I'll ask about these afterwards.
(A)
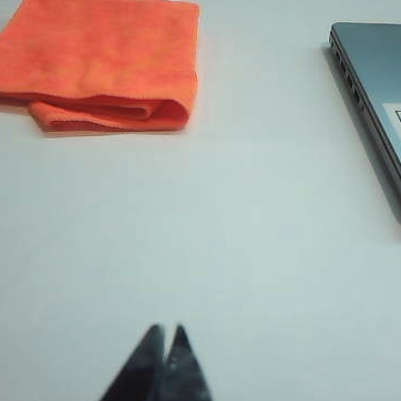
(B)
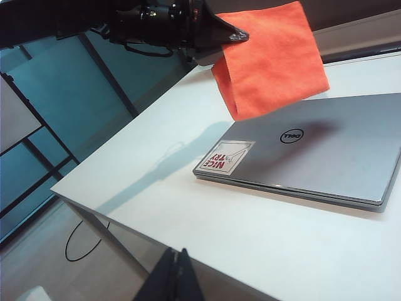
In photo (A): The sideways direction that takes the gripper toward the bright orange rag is left.
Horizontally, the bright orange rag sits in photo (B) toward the right.
